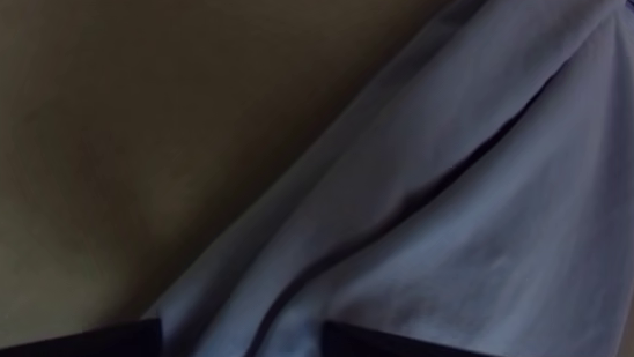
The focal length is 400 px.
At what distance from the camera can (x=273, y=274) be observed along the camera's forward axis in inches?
4.48

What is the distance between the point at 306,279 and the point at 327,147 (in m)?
0.046

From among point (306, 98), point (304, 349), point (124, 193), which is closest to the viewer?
point (304, 349)

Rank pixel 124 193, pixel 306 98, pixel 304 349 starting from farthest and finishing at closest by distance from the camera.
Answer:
pixel 306 98, pixel 124 193, pixel 304 349

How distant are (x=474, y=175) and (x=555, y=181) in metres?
0.050

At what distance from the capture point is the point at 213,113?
0.510 ft

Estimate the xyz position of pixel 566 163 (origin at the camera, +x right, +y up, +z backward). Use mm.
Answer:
(110, 10, -150)

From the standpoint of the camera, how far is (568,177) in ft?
0.491

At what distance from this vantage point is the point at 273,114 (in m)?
0.160

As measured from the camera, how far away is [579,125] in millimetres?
155

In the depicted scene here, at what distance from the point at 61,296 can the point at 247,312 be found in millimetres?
75

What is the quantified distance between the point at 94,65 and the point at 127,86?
0.85 inches

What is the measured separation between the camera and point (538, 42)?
15.4 cm

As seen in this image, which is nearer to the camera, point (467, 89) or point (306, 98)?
point (467, 89)

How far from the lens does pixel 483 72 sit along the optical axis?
0.472 ft

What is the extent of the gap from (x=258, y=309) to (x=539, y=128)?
128mm

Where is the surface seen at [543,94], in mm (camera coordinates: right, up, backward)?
(99, 39, -151)

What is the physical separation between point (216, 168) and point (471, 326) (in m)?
0.110

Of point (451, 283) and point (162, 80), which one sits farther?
point (162, 80)

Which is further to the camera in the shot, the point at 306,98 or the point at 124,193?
the point at 306,98

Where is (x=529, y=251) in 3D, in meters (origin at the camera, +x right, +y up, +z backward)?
(0.083, -0.025, -0.137)

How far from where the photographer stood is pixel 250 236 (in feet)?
0.402

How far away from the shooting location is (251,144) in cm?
15.4
